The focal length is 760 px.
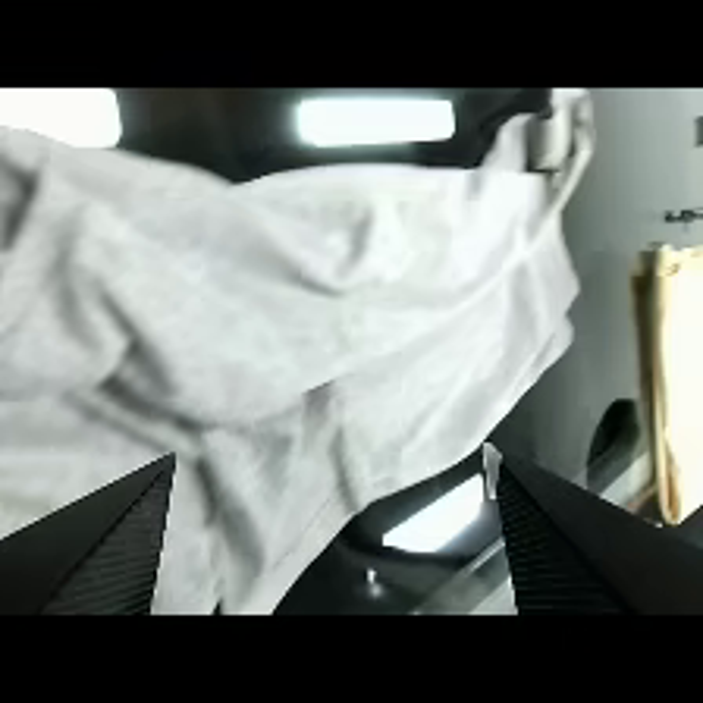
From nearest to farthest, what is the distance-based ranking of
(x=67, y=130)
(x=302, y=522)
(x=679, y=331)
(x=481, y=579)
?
(x=67, y=130) → (x=302, y=522) → (x=481, y=579) → (x=679, y=331)

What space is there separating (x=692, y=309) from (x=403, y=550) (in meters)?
0.550

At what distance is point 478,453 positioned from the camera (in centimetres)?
60.3

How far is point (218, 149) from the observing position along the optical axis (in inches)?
15.30

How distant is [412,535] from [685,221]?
0.622 metres

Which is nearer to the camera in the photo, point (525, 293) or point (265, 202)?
point (265, 202)

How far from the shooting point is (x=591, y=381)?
759mm

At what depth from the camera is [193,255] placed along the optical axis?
1.234 feet

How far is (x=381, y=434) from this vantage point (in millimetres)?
504

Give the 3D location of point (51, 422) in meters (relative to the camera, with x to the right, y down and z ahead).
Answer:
(-0.121, 0.026, 0.331)

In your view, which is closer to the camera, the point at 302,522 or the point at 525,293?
the point at 302,522

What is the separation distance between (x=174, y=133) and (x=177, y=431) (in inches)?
5.80

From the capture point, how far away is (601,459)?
79.6cm

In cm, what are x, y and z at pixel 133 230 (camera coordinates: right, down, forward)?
(-9.0, -6.2, 34.9)

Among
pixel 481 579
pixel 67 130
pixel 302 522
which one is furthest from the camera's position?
pixel 481 579

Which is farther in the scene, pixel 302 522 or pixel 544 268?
pixel 544 268

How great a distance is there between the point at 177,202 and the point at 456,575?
379 millimetres

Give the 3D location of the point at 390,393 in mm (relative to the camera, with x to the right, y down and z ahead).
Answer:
(43, 21, 511)

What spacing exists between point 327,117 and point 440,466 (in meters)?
0.264

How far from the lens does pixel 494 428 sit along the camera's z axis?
0.621 m

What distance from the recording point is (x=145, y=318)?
0.354 metres

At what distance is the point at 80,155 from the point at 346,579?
311mm

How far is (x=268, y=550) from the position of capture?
42.8 cm
